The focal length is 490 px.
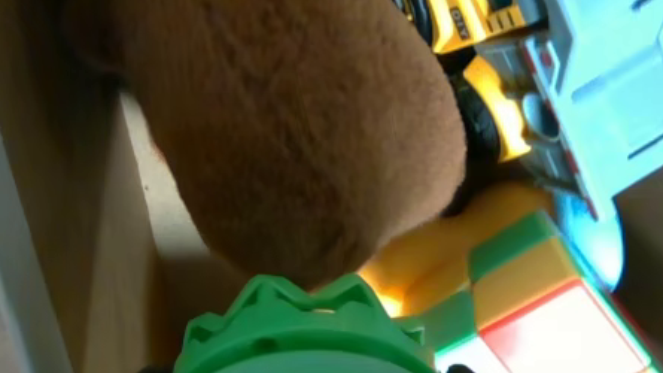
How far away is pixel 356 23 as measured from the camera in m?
0.096

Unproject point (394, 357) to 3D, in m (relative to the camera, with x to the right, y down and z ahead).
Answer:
(0.010, 0.027, 0.075)

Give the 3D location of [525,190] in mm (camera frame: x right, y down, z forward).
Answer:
(65, 2, 168)

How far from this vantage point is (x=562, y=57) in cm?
11.7

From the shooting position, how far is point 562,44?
0.375 ft

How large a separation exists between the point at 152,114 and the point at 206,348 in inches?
1.93

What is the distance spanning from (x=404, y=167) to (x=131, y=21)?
64mm

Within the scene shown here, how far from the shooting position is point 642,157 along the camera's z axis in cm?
13.3

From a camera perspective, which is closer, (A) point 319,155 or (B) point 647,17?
(A) point 319,155

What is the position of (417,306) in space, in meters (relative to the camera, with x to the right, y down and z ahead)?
(0.025, 0.036, 0.143)

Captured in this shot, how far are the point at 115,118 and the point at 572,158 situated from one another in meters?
0.136

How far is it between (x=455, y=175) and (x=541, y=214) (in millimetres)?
48

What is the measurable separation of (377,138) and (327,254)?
0.026m

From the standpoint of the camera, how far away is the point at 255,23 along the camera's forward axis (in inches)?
3.51

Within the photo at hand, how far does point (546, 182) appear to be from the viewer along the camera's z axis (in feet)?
0.521

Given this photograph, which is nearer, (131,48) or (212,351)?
(212,351)

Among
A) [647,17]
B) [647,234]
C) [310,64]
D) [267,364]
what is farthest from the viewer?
[647,234]

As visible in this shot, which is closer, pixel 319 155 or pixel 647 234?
pixel 319 155

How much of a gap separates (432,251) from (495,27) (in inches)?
2.68

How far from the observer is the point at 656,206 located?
0.180 metres

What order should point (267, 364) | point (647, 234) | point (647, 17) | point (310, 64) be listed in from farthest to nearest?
1. point (647, 234)
2. point (647, 17)
3. point (310, 64)
4. point (267, 364)

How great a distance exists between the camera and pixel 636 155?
13.3 cm

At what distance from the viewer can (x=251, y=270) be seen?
0.104 m
